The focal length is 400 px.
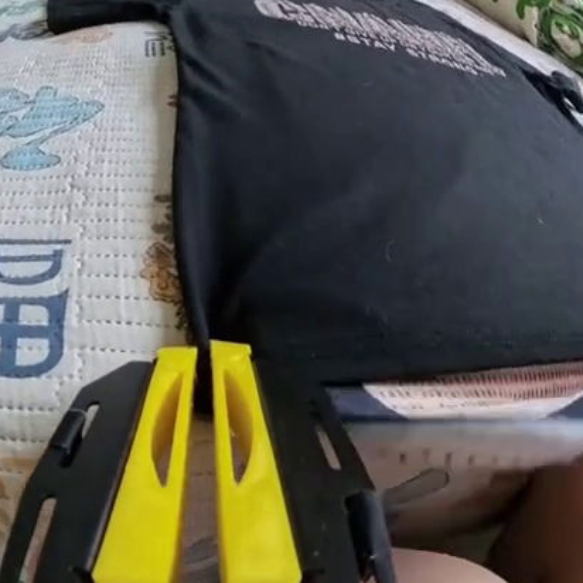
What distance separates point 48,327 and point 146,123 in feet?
0.763

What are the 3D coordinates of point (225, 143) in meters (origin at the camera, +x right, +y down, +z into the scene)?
(-0.051, -0.125, 0.323)

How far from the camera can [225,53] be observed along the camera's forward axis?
1.406 ft

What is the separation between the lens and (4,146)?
28.7cm

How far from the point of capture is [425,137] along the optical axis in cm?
40.1

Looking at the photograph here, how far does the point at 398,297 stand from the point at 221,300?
11.6 centimetres

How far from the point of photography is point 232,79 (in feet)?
1.281

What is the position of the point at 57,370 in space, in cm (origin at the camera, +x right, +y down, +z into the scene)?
(-12.6, 4.1, 18.7)

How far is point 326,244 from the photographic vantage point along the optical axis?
277 mm

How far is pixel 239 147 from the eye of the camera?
32.3 cm

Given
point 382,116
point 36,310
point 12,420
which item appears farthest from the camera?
point 382,116

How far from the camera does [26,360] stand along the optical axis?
0.602 feet

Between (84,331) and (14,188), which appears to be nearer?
(84,331)

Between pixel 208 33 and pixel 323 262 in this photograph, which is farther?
pixel 208 33

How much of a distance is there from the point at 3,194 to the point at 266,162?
0.695ft

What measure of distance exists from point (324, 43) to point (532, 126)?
1.063ft

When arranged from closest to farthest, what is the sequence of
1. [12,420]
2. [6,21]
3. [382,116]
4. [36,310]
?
[12,420]
[36,310]
[382,116]
[6,21]

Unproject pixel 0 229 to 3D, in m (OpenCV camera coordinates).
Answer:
(-0.201, -0.050, 0.231)

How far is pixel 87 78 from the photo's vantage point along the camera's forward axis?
38.8cm

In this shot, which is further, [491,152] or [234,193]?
[491,152]

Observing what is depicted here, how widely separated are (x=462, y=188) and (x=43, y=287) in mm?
359

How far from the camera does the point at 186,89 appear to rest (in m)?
0.359

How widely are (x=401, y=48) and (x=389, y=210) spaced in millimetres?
416
